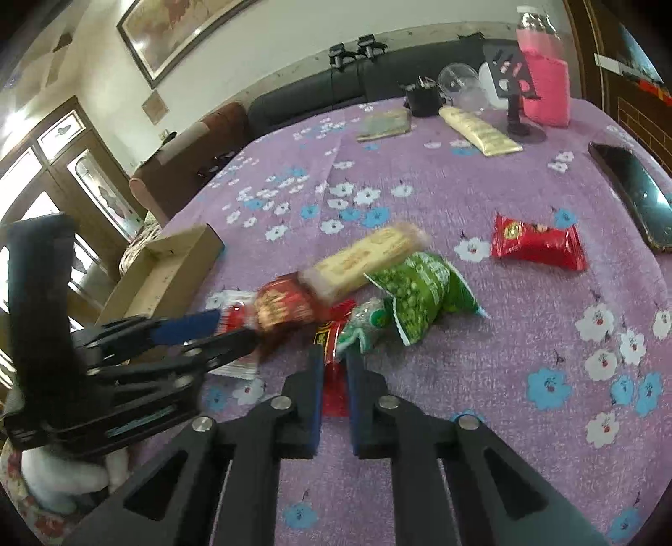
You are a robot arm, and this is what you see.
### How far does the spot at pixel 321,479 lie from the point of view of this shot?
10.6 cm

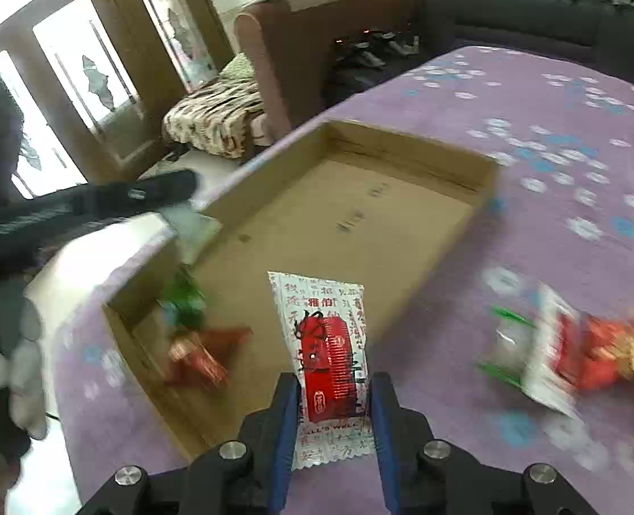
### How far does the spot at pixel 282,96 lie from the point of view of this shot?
128.5 cm

